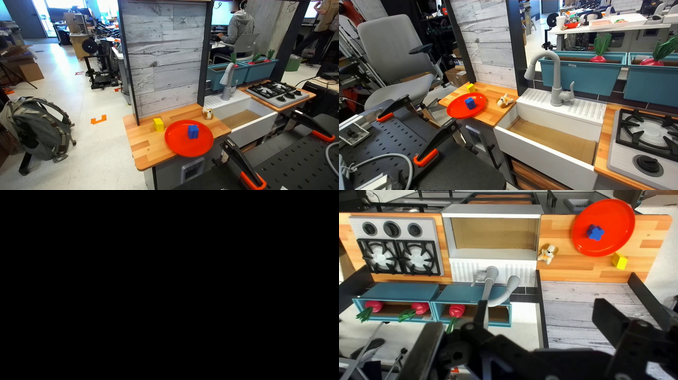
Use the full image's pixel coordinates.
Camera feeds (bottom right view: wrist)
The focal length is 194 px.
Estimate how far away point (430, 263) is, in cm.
73.6
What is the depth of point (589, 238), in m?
0.61
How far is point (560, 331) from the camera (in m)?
0.55
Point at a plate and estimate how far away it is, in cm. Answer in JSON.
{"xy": [620, 219], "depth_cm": 59.3}
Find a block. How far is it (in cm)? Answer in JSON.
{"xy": [595, 232], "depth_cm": 59.9}
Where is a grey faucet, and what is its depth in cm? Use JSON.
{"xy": [506, 293], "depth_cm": 61.9}
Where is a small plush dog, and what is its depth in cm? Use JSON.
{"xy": [547, 254], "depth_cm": 67.1}
